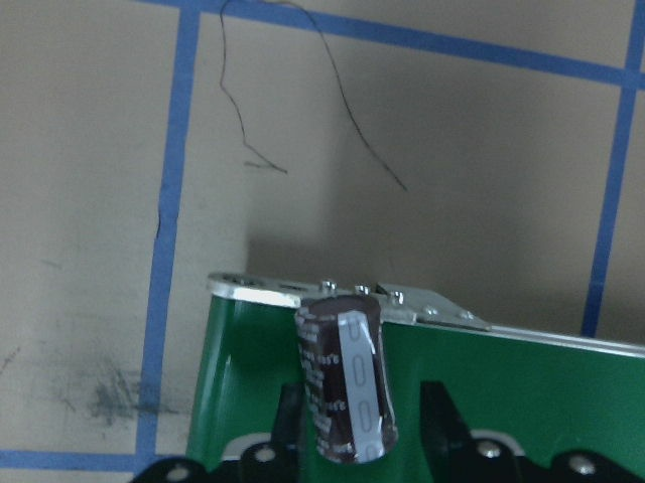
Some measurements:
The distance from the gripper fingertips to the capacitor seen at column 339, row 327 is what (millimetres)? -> 30
